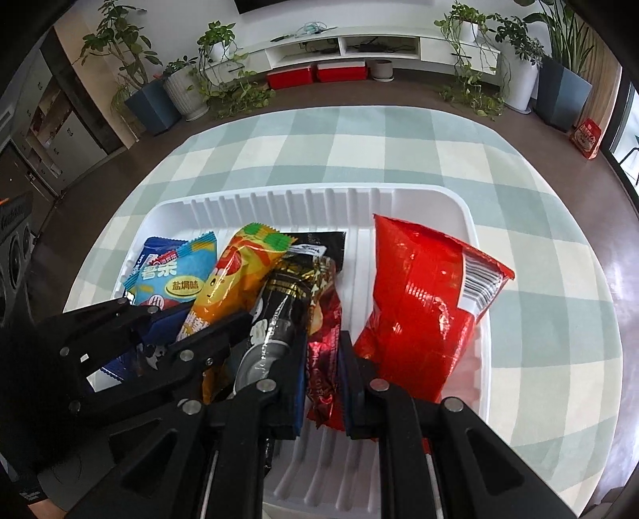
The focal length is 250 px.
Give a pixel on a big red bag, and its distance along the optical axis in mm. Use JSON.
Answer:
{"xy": [423, 299], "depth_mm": 91}

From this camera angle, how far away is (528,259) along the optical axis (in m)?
0.13

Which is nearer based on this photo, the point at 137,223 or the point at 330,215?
the point at 330,215

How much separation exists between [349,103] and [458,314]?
1.45 metres

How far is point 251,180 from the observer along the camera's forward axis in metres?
0.22

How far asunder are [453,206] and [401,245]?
6.6 cm

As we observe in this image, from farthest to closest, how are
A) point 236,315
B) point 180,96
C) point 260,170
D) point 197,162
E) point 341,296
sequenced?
point 180,96, point 197,162, point 260,170, point 341,296, point 236,315

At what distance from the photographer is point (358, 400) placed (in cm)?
7.4

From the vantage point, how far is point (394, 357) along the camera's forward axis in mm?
91

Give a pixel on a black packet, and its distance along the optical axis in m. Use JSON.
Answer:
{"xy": [287, 295], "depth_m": 0.120}

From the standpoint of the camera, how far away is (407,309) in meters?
0.09

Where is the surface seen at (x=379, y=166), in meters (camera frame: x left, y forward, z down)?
(-0.053, 0.200, -0.099)

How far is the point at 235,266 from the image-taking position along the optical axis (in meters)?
0.13

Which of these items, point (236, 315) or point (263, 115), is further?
point (263, 115)

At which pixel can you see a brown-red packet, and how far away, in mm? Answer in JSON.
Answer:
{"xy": [326, 304], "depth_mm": 123}

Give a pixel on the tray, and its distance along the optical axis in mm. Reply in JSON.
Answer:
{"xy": [399, 196], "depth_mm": 149}

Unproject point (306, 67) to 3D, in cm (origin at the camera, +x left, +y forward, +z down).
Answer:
(9.5, 123.6, -145.5)

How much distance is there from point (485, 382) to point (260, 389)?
0.10 m

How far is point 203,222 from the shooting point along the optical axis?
198 millimetres

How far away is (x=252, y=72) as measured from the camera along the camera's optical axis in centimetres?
118.3

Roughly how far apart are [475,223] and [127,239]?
1.211ft
